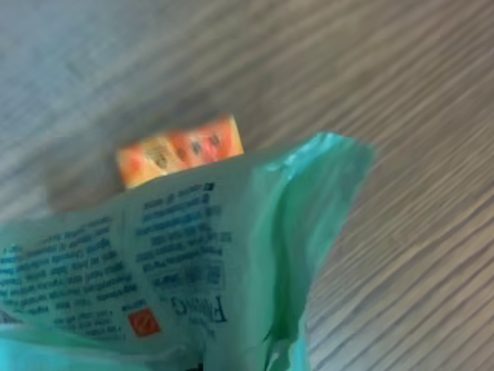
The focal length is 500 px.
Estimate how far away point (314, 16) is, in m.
0.245
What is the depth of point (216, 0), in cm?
23.3
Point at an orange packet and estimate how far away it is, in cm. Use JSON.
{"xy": [179, 148], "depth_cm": 21.7}
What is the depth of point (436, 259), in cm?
28.3
